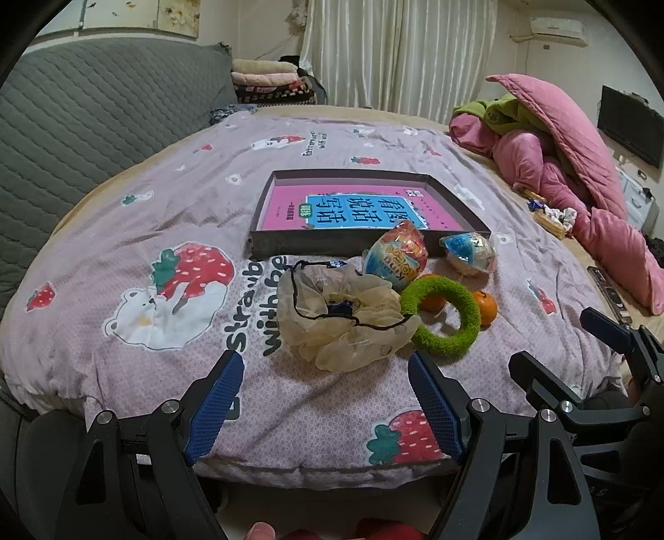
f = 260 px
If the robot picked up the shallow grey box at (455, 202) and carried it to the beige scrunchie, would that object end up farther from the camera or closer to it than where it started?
closer

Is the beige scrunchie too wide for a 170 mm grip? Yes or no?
No.

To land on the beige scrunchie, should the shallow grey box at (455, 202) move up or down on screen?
down

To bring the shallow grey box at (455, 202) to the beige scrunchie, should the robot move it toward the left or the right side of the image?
left

